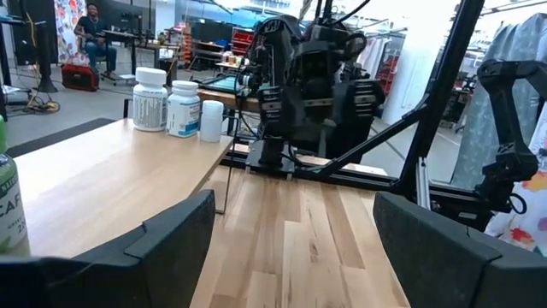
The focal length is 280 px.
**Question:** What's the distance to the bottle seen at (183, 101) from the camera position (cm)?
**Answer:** 42.1 cm from the camera.

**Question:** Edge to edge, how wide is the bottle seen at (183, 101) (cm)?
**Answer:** About 4.7 cm.

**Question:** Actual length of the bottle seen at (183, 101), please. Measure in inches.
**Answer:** About 3.4 in, I think.

